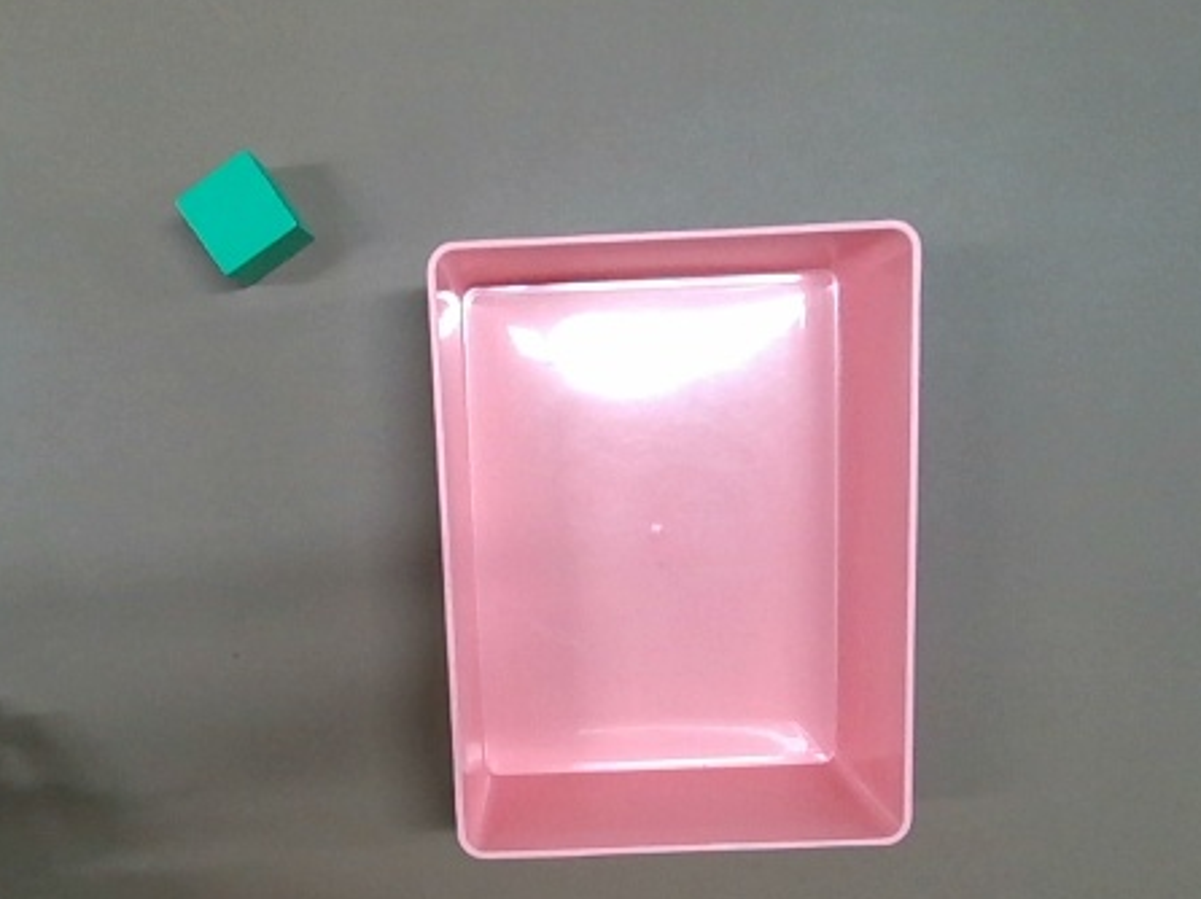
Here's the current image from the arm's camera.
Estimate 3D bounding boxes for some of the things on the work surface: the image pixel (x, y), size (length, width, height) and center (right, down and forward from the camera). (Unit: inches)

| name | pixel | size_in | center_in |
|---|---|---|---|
| green cube | [238, 211] | [2.1, 2.0, 1.9] | [-7.6, -5.0, 22.9] |
| pink plastic tray | [677, 472] | [13.0, 10.1, 2.8] | [1.5, 2.1, 23.5] |

